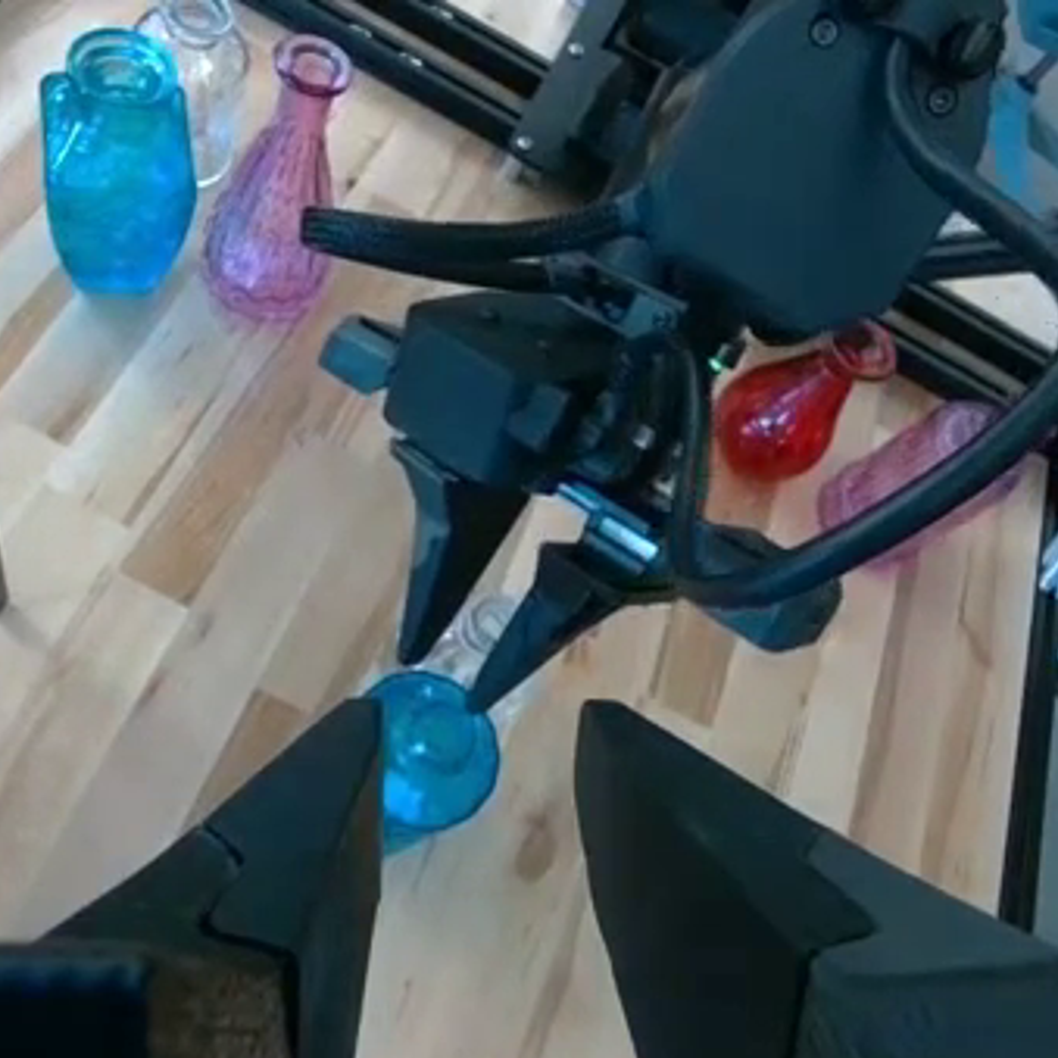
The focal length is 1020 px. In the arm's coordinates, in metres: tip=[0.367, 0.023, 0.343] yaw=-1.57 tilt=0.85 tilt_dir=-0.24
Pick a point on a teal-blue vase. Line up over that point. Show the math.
Teal-blue vase: at (438, 753)
Going straight down, the gripper lands at: (203, 990)
Error right in the image ≈ 0.073 m
Error up in the image ≈ 0.079 m
Image right, in the arm's axes = (cos(yaw), sin(yaw)) = (cos(-1.57), sin(-1.57)) = (0.001, -1.000)
Image up, in the arm's axes = (-sin(yaw), cos(yaw)) = (1.000, 0.001)
Move = error right × image right + error up × image up = 0.073 × (0.001, -1.000) + 0.079 × (1.000, 0.001) = (0.079, -0.073) m
New position = tip + move = (0.367, 0.023) + (0.079, -0.073) = (0.446, -0.050) m
Distance to move = √(0.079² + (-0.073)²) = 0.108 m
Lined up before the move (within 0.02 m)? 0.108 ≥ 0.02, so no
